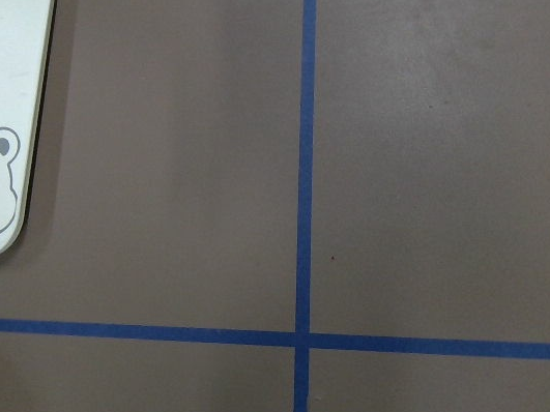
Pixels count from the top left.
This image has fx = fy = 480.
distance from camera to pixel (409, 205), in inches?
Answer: It's about 13.5 in away.
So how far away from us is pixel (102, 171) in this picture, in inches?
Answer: 15.2 in, roughly.
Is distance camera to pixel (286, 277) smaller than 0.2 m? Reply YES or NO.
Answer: NO.
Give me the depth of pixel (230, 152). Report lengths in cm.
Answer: About 37.1 cm.
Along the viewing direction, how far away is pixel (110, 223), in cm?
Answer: 37.8 cm.
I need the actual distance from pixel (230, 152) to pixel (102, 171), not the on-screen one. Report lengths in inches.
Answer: Roughly 4.3 in.
